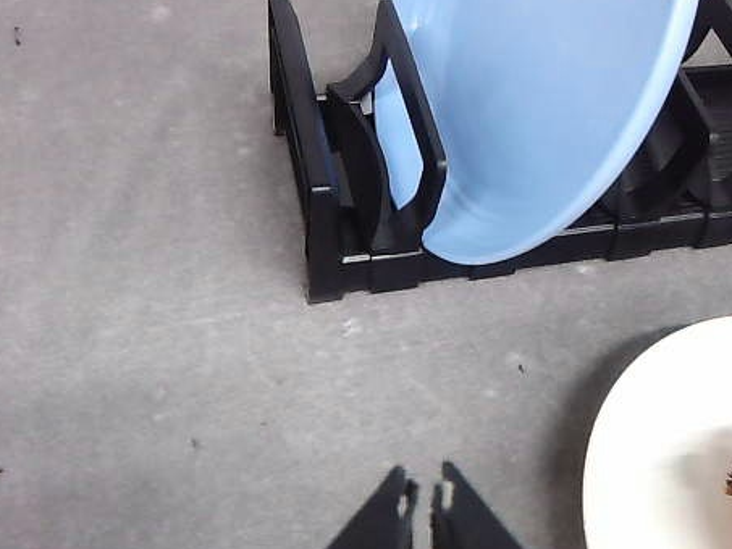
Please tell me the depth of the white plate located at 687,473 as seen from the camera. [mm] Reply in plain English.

It's roughly 311 mm from the lens.

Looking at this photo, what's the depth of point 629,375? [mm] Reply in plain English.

That's 308 mm.

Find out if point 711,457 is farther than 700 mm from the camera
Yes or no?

No

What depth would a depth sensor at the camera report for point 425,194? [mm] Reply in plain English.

Point 425,194 sits about 317 mm away.

